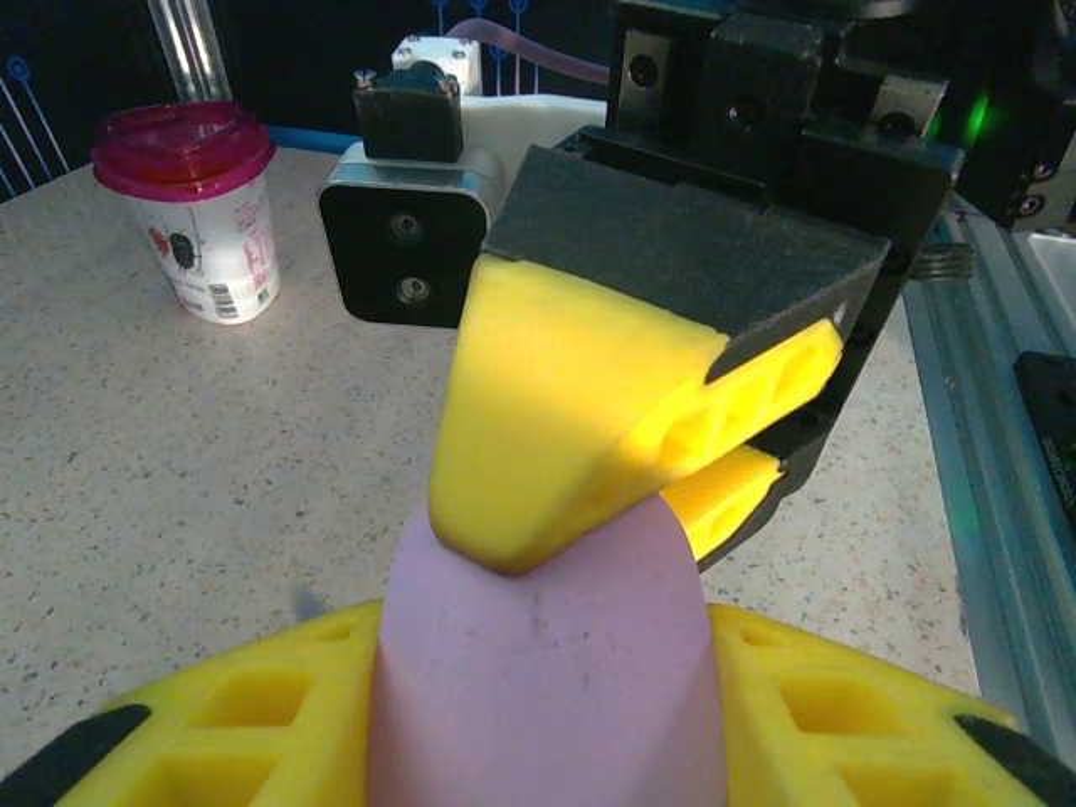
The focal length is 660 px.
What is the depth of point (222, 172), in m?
0.346
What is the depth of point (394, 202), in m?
0.147
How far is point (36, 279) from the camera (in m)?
0.448
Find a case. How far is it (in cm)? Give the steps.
Location: (540, 656)
Endpoints: (380, 651), (712, 651)
Apparent span = 712 - 380 = 332 px
Real span: about 3.7 cm
Depth = focal length * real span / apparent span = 660 * 3.7 / 332 = 7.4 cm
